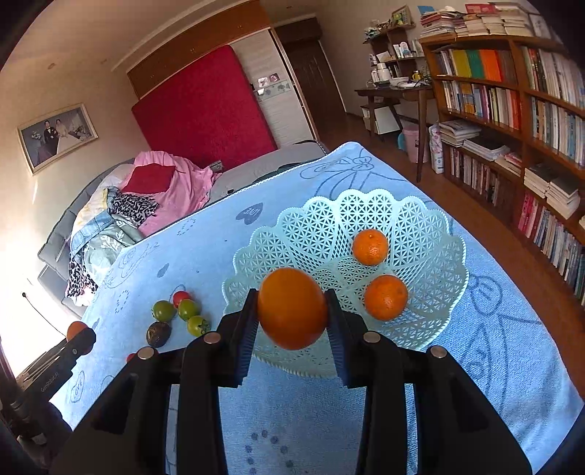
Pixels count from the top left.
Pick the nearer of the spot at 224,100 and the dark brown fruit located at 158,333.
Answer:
dark brown fruit located at 158,333
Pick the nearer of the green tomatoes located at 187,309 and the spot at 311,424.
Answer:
spot at 311,424
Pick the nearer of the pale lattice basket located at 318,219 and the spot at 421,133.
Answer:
pale lattice basket located at 318,219
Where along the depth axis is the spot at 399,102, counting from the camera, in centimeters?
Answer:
206.0
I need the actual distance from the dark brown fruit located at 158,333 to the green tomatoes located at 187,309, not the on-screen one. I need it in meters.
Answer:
0.059
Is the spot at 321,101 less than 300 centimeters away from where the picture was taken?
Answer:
no
